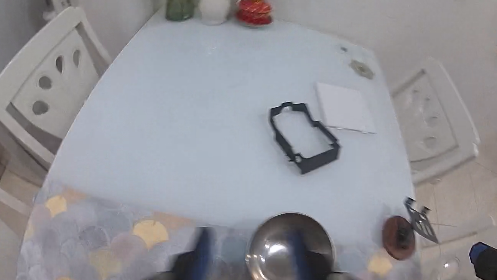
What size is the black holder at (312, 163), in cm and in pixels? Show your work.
Actual span: about 15.0 cm
Edges: (275, 107), (326, 164)
Span in the image = sqrt((326 - 275)^2 + (164 - 107)^2) = 76 px
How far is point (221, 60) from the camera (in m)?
0.54
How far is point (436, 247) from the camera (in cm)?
39.9
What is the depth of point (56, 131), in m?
0.42
